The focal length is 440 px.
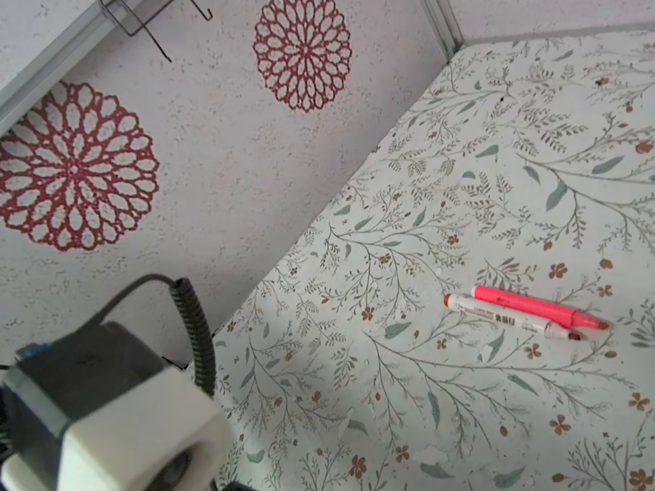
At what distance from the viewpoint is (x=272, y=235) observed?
771mm

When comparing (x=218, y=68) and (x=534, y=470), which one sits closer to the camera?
(x=534, y=470)

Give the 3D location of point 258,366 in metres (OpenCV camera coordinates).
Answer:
(-0.088, 0.148, 0.570)

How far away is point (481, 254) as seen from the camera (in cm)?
46.2

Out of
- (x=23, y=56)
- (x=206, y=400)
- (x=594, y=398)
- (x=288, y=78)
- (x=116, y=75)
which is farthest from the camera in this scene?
(x=288, y=78)

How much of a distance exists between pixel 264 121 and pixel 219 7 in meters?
0.15

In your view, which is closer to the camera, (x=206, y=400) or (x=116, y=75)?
(x=206, y=400)

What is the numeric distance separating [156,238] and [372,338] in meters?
0.38

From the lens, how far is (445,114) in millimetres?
668

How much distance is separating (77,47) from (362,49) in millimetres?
424

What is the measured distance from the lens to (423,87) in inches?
33.30

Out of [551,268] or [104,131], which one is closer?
[551,268]

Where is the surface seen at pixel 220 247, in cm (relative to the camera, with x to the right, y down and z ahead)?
(-17.2, 0.5, 73.3)

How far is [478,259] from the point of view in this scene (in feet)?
1.50

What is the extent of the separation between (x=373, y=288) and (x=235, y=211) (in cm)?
30.1

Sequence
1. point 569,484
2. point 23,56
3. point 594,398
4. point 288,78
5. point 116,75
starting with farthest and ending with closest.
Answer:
1. point 288,78
2. point 116,75
3. point 23,56
4. point 594,398
5. point 569,484

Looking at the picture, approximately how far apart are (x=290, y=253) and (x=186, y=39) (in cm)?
31.3

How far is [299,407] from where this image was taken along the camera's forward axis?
484 millimetres

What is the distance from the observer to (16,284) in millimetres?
611

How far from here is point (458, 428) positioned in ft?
1.18

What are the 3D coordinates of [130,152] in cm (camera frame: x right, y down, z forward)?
(-27.1, -12.0, 63.5)

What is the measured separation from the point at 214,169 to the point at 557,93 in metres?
0.49

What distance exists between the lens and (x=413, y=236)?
54.3 cm
